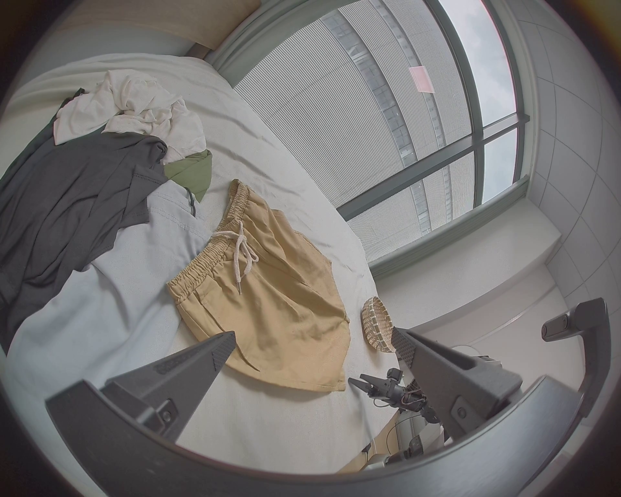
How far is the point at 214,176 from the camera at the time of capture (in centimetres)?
33.0

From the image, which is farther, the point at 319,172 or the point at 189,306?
the point at 319,172

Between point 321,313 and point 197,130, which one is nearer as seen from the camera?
point 197,130

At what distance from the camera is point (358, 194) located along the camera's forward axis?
151.1cm

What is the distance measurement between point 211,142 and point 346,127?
108.4 cm

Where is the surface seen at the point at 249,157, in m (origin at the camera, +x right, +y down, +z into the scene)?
(-0.199, -0.304, 0.497)

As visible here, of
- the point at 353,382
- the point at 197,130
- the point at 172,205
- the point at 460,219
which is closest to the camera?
the point at 172,205

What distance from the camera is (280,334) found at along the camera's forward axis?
0.298m

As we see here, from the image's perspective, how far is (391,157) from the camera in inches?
49.27

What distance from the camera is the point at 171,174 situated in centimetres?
20.9

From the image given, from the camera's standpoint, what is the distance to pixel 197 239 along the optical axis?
227 millimetres

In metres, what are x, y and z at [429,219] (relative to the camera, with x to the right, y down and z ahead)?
(1.378, -0.341, 1.661)

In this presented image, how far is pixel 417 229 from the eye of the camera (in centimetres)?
175.9

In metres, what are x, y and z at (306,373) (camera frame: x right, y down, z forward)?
(-0.007, 0.256, 0.294)

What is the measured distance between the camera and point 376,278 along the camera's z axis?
2.126 m

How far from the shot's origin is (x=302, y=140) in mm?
1121

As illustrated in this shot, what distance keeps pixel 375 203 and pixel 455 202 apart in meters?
1.104

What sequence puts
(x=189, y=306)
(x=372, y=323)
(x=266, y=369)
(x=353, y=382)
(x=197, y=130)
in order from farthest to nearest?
(x=372, y=323) → (x=353, y=382) → (x=197, y=130) → (x=266, y=369) → (x=189, y=306)

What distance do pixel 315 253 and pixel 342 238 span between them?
49.7cm

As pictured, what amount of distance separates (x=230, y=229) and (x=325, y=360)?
367 mm

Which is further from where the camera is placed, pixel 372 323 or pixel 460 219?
pixel 460 219

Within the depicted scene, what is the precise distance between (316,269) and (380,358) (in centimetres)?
58.3

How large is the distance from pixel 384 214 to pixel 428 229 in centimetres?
72.3
